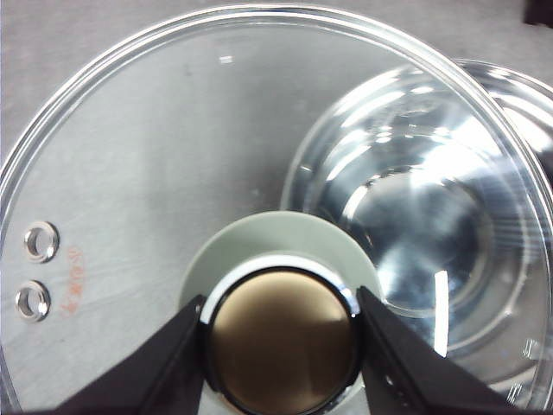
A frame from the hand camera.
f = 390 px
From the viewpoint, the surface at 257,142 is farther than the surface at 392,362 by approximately 34.8 centimetres.
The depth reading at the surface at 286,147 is 41.7 centimetres.
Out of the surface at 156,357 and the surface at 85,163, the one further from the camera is the surface at 85,163.
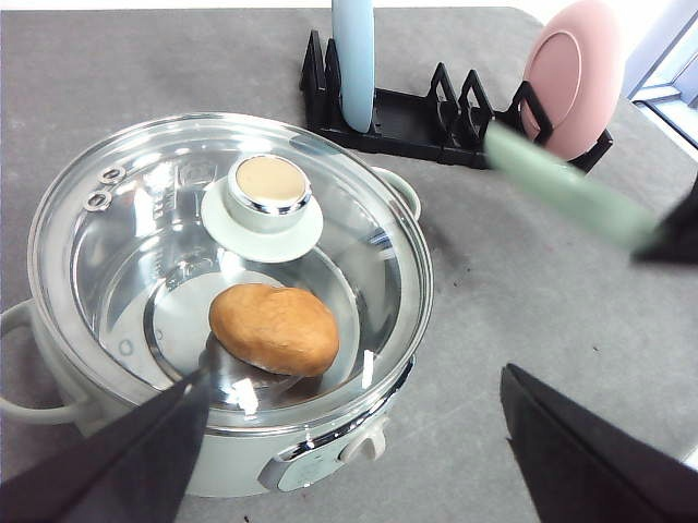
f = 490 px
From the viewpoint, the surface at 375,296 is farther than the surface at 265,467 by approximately 12.1 centimetres.
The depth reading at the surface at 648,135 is 89.7 centimetres.
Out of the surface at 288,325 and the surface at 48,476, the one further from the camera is the surface at 288,325.
